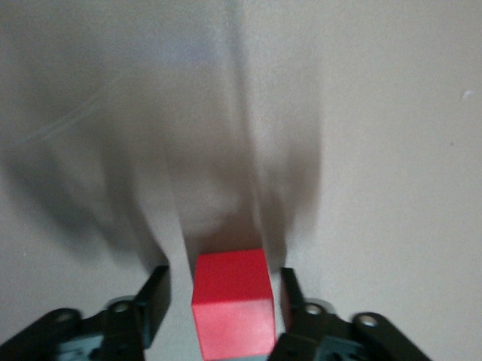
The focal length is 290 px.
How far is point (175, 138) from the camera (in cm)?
13.0
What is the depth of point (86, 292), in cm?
15.9
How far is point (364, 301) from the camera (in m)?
0.18
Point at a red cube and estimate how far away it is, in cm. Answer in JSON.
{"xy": [233, 308], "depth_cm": 12.1}
